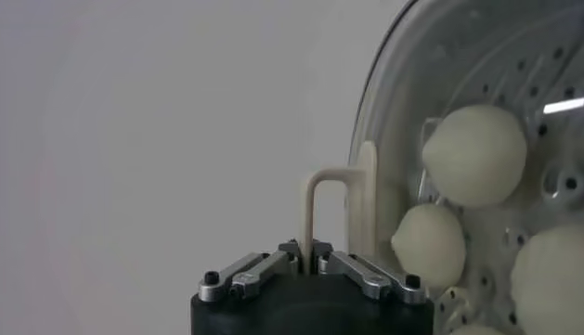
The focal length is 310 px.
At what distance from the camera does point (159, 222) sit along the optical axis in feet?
1.686

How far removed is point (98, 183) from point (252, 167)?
268 millimetres

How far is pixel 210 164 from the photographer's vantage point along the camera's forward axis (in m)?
0.516

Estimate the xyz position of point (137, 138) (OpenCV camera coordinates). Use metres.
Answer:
(-0.256, -0.048, 0.506)

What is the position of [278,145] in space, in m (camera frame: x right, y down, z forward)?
(-0.024, -0.037, 0.518)

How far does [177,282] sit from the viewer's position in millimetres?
516

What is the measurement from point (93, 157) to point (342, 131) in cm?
42.7

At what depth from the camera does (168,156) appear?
512 mm

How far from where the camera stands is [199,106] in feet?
1.675

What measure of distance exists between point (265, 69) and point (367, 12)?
0.635 feet

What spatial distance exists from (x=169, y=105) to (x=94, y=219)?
0.795ft

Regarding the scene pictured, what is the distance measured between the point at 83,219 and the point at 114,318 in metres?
0.186

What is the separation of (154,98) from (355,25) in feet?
1.154

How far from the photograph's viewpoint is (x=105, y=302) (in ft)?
1.770

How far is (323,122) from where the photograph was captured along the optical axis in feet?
1.689

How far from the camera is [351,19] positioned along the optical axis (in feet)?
1.655

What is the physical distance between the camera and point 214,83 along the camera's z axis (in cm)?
50.7

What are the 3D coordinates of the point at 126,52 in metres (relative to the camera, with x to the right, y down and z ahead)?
(-0.270, -0.187, 0.496)
